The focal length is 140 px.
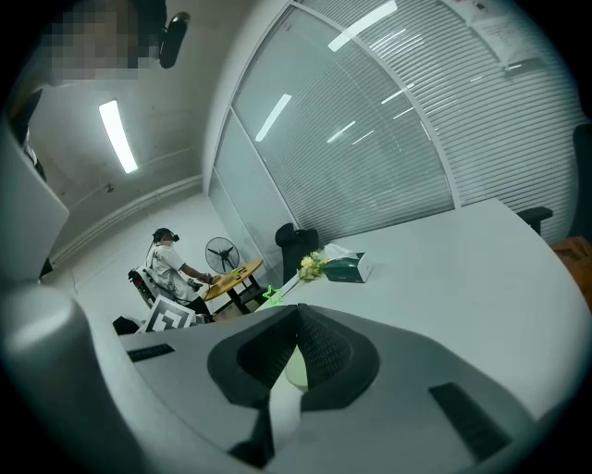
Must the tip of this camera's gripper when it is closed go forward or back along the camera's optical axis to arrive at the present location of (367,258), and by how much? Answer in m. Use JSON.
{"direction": "forward", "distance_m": 0.344}

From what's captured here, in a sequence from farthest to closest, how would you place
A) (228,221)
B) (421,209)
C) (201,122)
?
(228,221), (201,122), (421,209)

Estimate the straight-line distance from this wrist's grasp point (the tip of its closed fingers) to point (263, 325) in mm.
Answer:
36

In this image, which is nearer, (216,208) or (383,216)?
(383,216)

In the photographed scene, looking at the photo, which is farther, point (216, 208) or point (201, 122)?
point (216, 208)

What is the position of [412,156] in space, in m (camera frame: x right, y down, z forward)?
(0.523, -0.364, 0.483)

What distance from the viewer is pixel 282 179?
1092mm

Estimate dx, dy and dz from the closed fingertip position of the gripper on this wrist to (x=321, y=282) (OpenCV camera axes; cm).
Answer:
(10.8, 14.1, 46.0)

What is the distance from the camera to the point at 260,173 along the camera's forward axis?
4.040 feet

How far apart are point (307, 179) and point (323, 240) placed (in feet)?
1.598

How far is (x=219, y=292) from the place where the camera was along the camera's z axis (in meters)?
1.349

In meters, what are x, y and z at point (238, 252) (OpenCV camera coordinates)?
(-1.231, 0.327, 2.784)

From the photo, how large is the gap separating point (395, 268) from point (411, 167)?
491mm

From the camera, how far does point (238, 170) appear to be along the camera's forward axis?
1466 mm

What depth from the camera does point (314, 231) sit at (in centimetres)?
93.8

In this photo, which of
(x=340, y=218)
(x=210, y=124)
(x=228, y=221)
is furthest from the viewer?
(x=228, y=221)

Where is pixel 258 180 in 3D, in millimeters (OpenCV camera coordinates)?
(-382, -547, 1302)

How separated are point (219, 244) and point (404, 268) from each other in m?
2.821

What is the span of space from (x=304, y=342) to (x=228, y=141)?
6.221 feet

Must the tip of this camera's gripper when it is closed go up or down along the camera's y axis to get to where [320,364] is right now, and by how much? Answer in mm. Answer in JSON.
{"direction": "down", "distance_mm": 28}

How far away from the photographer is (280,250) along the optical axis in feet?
5.400

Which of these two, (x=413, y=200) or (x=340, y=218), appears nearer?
(x=413, y=200)

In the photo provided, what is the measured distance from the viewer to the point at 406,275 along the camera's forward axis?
33.8cm

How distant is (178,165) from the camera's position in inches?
89.72

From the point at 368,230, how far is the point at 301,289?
1.785 ft

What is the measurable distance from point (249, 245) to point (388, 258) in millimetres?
2146

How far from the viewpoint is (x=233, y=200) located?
1896mm
